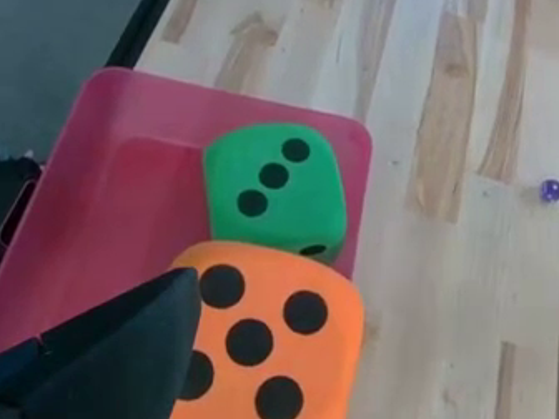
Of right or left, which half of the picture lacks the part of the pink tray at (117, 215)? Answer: right
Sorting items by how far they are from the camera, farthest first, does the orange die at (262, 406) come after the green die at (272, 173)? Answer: yes
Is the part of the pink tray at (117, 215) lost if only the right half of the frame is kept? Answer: yes
